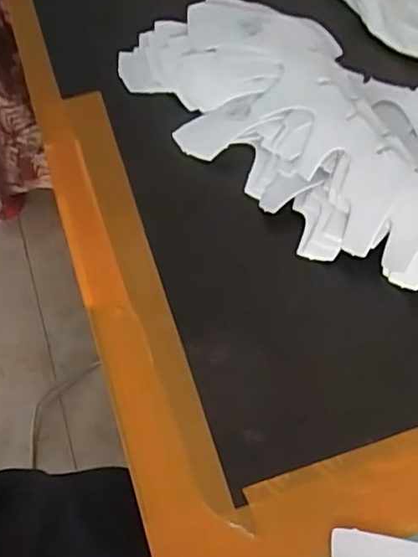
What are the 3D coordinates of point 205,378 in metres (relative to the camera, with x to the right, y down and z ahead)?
(-0.002, 0.056, 0.319)

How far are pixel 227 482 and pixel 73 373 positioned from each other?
2.741ft

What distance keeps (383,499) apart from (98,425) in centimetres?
82.9

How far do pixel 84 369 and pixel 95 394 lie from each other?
52 mm

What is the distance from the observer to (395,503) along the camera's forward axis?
0.28 meters

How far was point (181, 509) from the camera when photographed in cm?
27.5

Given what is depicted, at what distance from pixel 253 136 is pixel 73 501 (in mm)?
296

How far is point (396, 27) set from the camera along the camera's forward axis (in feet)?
1.58

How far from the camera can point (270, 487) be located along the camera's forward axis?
0.933ft

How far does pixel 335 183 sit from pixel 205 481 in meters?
0.20

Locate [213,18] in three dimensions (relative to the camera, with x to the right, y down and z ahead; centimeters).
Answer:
(0.5, -17.8, 45.1)

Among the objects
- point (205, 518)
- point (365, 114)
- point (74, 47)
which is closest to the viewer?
point (205, 518)

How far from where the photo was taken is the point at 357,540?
0.26 m

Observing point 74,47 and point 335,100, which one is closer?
point 335,100

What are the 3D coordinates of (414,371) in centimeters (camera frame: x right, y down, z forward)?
(11.9, 5.4, 32.7)

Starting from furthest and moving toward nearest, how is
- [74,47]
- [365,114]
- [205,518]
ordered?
[74,47] > [365,114] > [205,518]

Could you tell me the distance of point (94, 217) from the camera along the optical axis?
1.276 feet

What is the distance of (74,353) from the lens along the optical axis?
3.603 feet

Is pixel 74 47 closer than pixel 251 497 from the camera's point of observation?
No

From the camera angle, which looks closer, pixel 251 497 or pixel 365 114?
pixel 251 497

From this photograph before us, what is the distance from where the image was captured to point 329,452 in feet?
0.97

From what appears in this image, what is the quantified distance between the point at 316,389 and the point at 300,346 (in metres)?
0.03

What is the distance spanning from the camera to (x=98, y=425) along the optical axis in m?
1.04
